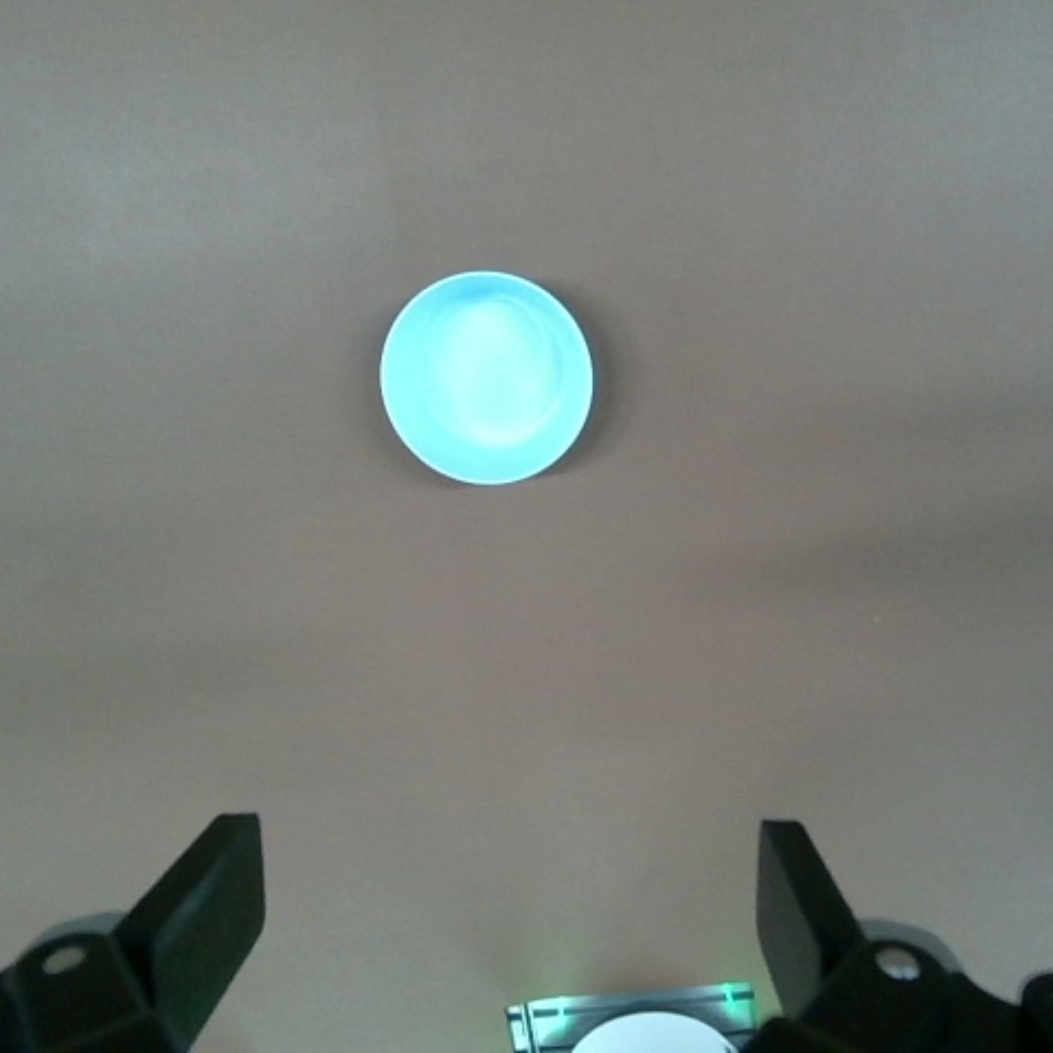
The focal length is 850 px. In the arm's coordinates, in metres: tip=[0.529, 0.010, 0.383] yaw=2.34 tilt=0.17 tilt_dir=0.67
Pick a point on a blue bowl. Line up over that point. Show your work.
Blue bowl: at (488, 367)
Spot straight below the gripper: (560, 454)
Error right in the image ≈ -0.043 m
Error up in the image ≈ 0.056 m
Image right, in the arm's axes = (cos(yaw), sin(yaw)) = (cos(2.34), sin(2.34)) = (-0.696, 0.718)
Image up, in the arm's axes = (-sin(yaw), cos(yaw)) = (-0.718, -0.696)
Move = error right * image right + error up * image up = -0.043 * (-0.696, 0.718) + 0.056 * (-0.718, -0.696) = (-0.010, -0.070) m
New position = tip + move = (0.529, 0.010) + (-0.010, -0.070) = (0.519, -0.060) m
Distance to move = sqrt((-0.010)^2 + (-0.070)^2) = 0.071 m
Lined up already (within 0.02 m)? 0.071 >= 0.02, so no
